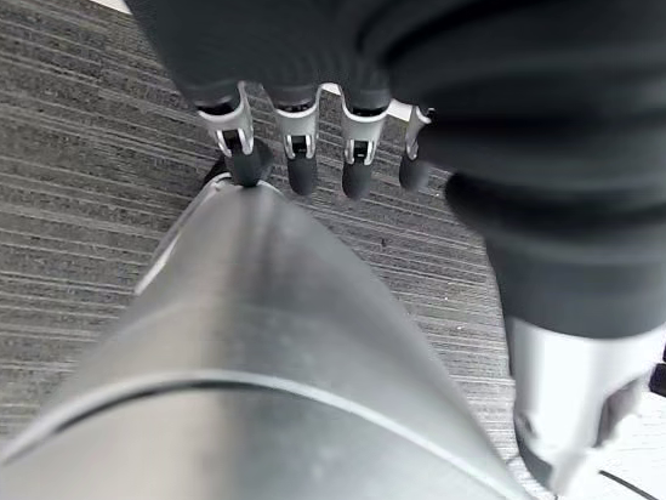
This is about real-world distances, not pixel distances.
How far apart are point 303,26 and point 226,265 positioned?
0.064 meters

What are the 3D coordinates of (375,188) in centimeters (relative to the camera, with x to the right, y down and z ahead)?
(6.8, -9.7, 59.9)

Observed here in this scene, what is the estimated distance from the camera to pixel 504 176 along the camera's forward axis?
5.7 centimetres

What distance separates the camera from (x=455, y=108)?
6.1 cm

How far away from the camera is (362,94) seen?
13.4 centimetres

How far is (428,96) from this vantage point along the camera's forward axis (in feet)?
0.208

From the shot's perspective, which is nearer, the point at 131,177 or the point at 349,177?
the point at 349,177

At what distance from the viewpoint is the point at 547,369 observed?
72 millimetres

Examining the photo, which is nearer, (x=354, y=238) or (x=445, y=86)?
(x=445, y=86)

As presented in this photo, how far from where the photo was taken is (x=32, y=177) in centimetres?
46.0

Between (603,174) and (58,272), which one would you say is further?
(58,272)

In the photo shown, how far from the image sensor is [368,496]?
49mm

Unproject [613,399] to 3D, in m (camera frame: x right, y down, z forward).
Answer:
(0.054, 0.029, 0.069)

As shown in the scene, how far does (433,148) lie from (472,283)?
663mm

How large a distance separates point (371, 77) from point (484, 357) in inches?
28.86

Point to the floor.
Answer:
(47, 171)

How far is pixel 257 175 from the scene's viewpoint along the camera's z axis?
0.201 m

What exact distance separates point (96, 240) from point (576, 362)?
537mm
